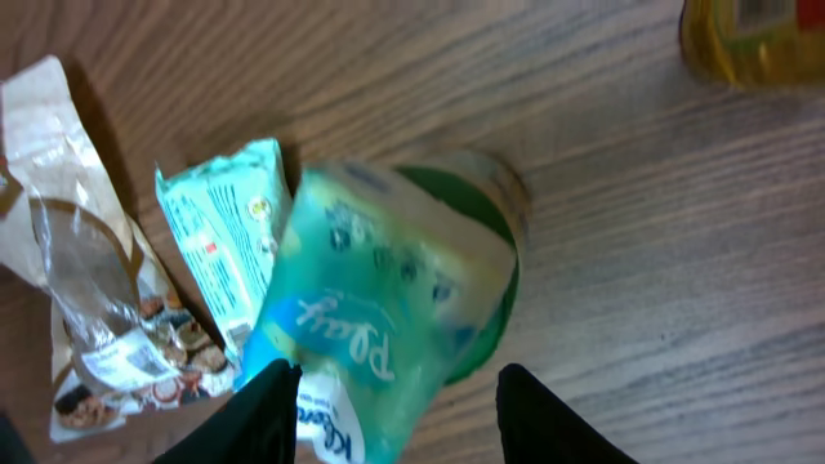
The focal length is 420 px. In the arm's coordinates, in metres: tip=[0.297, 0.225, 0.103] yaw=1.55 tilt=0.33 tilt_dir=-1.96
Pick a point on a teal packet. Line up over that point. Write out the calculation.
Teal packet: pixel (393, 271)
Where the gripper would land: (407, 383)
Gap right in the image ≈ -0.003 m
Gap up in the image ≈ 0.028 m
Image right, in the arm's axes = (cos(yaw), sin(yaw)) = (cos(1.55), sin(1.55)) = (0.021, 1.000)
Image up, in the arm's axes = (-sin(yaw), cos(yaw)) = (-1.000, 0.021)
Move = gap right × image right + gap up × image up = -0.003 × (0.021, 1.000) + 0.028 × (-1.000, 0.021) = (-0.028, -0.002) m
Goal = tip + move = (0.297, 0.225) + (-0.028, -0.002) = (0.269, 0.223) m
Distance to move = √((-0.028)² + (-0.002)²) = 0.028 m
Lined up before the move (within 0.02 m)? 0.028 ≥ 0.02, so no
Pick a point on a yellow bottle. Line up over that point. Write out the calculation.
Yellow bottle: pixel (752, 39)
Where the gripper would land: (407, 383)
Gap right in the image ≈ 0.071 m
Gap up in the image ≈ 0.077 m
Image right, in the arm's axes = (cos(yaw), sin(yaw)) = (cos(1.55), sin(1.55)) = (0.021, 1.000)
Image up, in the arm's axes = (-sin(yaw), cos(yaw)) = (-1.000, 0.021)
Move = gap right × image right + gap up × image up = 0.071 × (0.021, 1.000) + 0.077 × (-1.000, 0.021) = (-0.076, 0.073) m
Goal = tip + move = (0.297, 0.225) + (-0.076, 0.073) = (0.221, 0.298) m
Distance to move = √((-0.076)² + 0.073²) = 0.105 m
Lined up before the move (within 0.02 m)? 0.105 ≥ 0.02, so no
